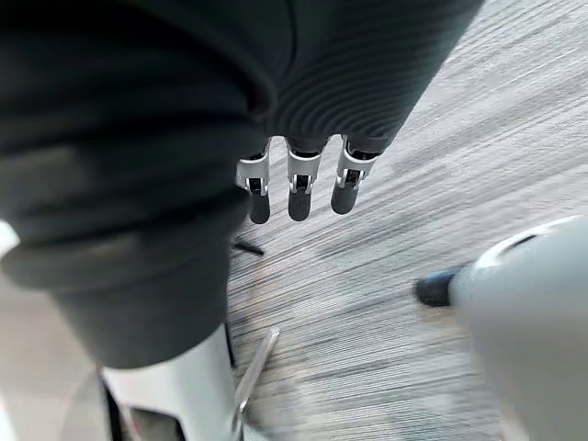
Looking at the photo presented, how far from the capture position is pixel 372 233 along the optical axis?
23.69 inches

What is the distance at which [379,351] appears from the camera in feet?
1.888

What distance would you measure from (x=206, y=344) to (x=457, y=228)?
1.892ft

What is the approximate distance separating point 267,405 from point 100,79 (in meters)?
0.794

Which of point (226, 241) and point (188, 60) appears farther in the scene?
point (226, 241)

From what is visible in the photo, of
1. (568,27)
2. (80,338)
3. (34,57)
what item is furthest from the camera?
(568,27)

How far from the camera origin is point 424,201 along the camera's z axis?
0.557 m

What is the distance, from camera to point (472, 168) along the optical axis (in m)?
0.524

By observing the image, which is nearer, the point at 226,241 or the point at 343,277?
the point at 226,241

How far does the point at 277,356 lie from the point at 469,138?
63.4cm

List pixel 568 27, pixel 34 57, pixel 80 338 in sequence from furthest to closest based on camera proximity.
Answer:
pixel 568 27 > pixel 80 338 > pixel 34 57

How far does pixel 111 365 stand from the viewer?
0.064 m

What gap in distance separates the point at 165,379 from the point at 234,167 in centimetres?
5.2

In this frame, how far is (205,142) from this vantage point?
5.0 cm

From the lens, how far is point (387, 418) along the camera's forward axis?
559 millimetres

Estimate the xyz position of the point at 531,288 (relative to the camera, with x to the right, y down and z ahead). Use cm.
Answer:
(17.0, 3.8, 18.9)

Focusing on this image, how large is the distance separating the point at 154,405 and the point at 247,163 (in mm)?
96

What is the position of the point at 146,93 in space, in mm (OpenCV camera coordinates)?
(-21, -21, 42)

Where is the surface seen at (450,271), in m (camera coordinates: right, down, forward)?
(0.313, 0.073, 0.524)

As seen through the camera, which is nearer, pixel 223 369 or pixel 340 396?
pixel 223 369

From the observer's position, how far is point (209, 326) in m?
0.068

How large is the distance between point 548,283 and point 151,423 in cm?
23.4

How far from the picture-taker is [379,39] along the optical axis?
0.176 feet
